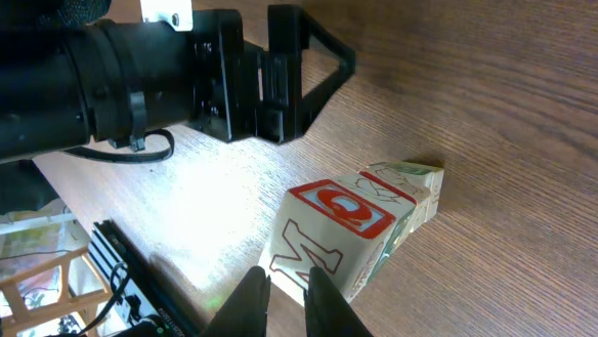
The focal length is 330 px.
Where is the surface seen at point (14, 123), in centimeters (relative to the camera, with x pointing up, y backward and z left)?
(1.8, -12.7, 11.4)

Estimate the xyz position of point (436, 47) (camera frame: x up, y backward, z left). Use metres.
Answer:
(0.076, -0.209, -0.086)

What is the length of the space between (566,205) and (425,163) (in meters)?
0.07

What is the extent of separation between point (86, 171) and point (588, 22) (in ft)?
1.87

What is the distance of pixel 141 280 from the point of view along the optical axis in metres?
0.40

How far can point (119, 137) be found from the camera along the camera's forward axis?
166mm

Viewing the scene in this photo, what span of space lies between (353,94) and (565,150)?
5.02 inches

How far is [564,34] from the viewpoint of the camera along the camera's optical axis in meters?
0.17

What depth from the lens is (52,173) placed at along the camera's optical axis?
0.56 m

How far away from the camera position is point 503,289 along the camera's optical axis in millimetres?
203

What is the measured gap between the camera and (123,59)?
0.15 m

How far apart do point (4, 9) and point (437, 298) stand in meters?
0.27

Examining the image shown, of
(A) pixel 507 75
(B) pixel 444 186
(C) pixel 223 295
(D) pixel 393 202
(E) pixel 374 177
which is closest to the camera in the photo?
(D) pixel 393 202

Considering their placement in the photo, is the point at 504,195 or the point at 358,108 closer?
the point at 504,195

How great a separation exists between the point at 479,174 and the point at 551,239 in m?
0.05

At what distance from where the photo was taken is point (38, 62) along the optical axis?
0.13 metres

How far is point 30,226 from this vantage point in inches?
84.88

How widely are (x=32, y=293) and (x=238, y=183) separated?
217.1 cm

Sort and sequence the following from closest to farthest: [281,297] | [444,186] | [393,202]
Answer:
[393,202] → [444,186] → [281,297]

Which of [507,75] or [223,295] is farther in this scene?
[223,295]

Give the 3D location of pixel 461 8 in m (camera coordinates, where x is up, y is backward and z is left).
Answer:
(0.096, -0.200, -0.097)

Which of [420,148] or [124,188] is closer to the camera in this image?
[420,148]

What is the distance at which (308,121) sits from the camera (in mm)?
183
